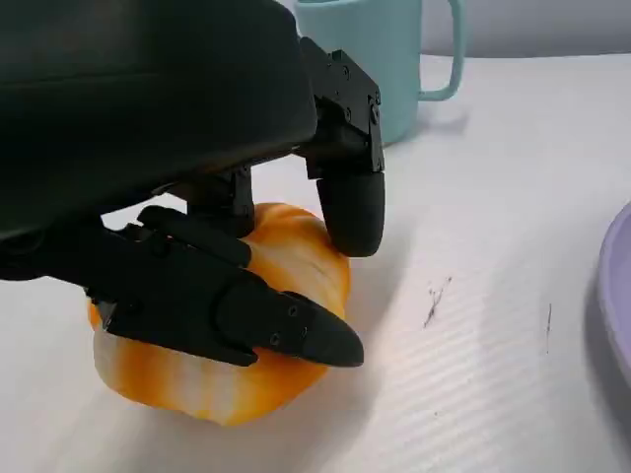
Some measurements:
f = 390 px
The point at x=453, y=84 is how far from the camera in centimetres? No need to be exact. 26
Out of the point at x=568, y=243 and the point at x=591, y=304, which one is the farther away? point at x=568, y=243
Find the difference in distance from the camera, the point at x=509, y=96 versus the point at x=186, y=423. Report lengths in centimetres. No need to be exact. 17
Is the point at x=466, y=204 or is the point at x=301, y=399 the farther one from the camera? point at x=466, y=204
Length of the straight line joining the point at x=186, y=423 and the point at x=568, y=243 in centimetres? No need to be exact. 19
